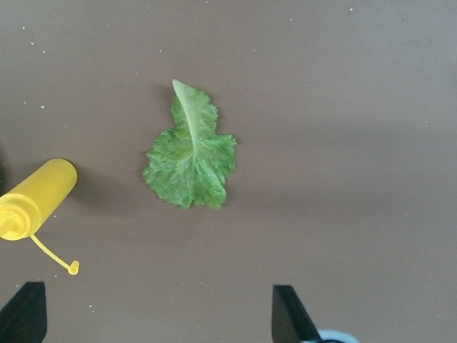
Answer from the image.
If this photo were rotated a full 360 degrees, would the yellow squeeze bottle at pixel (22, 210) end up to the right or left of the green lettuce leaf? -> Left
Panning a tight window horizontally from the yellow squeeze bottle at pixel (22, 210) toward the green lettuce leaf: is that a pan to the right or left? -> Right
